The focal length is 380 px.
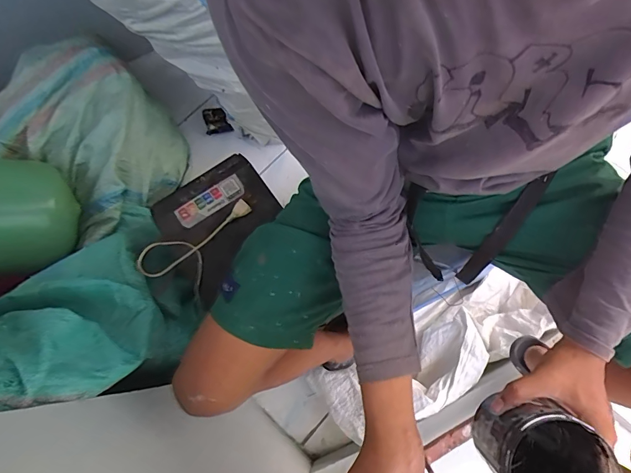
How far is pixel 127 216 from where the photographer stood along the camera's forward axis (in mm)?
935

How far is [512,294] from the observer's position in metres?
0.977

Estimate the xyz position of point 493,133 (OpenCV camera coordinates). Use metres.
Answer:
(0.166, -0.096, 0.340)

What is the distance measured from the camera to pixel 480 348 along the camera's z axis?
2.863ft

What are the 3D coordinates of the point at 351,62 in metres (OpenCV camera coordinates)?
(0.022, -0.104, 0.229)

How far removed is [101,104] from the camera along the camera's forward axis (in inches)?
38.46

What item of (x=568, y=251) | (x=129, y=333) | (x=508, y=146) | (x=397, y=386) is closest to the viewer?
(x=508, y=146)

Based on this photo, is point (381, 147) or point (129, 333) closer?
point (381, 147)

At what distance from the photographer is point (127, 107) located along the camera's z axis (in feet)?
3.244

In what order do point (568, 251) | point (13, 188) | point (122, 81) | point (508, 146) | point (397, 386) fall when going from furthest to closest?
point (122, 81), point (13, 188), point (568, 251), point (397, 386), point (508, 146)

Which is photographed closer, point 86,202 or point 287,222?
point 287,222

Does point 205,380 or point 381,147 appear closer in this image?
point 381,147

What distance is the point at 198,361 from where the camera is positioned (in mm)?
476

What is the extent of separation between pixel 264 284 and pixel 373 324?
6.02 inches

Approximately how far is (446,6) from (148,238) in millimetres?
861

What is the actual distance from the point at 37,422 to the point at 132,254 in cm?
38.2

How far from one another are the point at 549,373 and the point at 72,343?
21.88 inches

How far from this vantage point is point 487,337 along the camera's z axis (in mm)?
930

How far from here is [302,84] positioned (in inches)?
9.39

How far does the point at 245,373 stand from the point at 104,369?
0.187 metres

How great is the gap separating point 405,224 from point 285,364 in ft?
0.911

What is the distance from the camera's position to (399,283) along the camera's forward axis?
0.412 m

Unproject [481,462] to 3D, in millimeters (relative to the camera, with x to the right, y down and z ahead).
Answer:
(805, 1096, 1772)
